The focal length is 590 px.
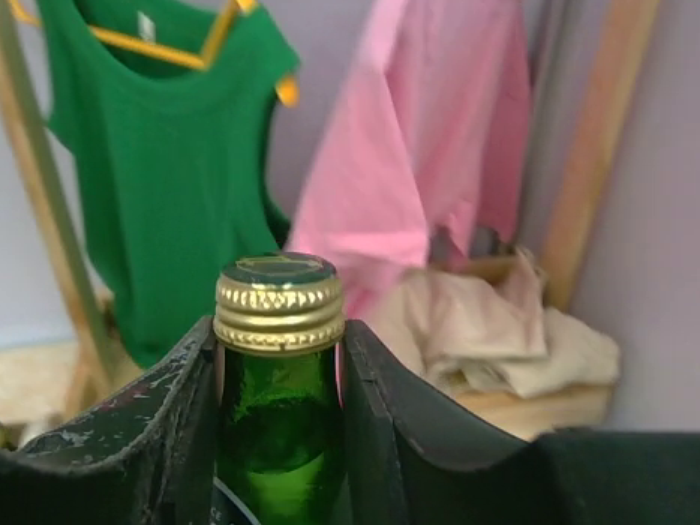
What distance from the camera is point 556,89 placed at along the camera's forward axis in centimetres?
66.0

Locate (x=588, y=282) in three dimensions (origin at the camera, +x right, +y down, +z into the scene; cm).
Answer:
(25.5, 2.1, 65.5)

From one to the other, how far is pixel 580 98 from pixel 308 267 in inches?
22.80

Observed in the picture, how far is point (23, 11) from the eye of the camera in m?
0.493

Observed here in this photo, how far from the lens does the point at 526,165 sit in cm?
74.1

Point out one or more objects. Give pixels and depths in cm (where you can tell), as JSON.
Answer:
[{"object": "green shirt", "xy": [158, 170], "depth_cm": 46.3}, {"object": "green bottle", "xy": [272, 453]}]

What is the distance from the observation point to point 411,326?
0.698 metres

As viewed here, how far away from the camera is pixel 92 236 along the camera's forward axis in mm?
589

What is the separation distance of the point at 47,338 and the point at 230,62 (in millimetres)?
542

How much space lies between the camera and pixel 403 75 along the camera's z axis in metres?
0.345

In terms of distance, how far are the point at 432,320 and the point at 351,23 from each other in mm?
337

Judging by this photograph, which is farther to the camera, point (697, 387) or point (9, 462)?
point (697, 387)

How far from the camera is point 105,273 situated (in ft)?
2.054

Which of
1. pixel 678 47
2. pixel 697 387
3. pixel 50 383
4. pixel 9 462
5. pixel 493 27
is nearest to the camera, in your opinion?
pixel 9 462

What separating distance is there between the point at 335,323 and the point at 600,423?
2.043ft

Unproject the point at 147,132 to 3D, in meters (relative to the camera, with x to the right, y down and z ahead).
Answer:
(-0.157, -0.101, 0.442)

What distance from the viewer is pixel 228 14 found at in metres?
0.345

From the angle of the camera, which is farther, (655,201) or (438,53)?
(655,201)
